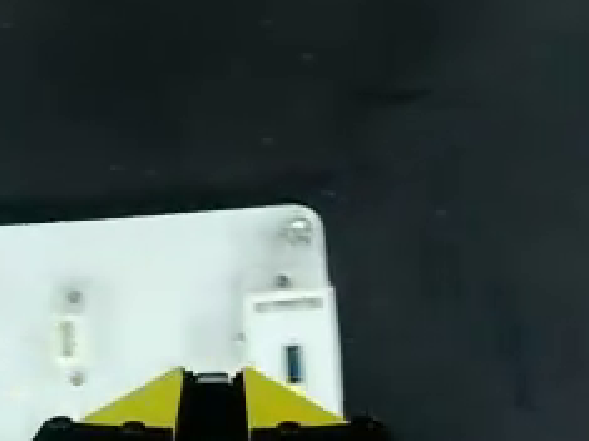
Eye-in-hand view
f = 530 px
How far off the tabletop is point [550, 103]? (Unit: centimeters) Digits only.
0.0
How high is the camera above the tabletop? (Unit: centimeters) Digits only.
20.0
